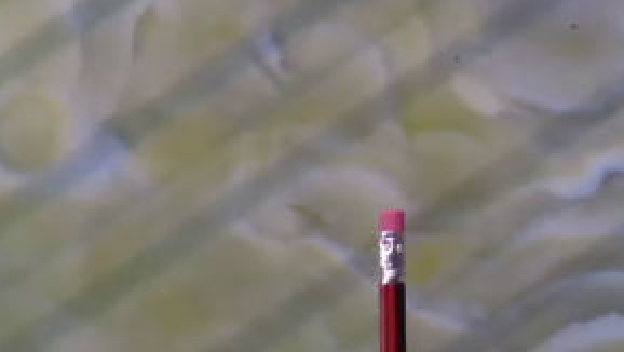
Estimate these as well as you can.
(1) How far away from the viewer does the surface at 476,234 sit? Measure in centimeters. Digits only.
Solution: 30.6
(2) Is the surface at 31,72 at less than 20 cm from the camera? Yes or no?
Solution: no
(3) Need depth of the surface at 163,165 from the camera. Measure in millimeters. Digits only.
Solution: 323
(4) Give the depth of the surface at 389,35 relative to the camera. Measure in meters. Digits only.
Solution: 0.316
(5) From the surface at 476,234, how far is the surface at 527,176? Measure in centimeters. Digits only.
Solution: 2.5
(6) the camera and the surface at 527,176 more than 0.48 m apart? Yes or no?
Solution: no
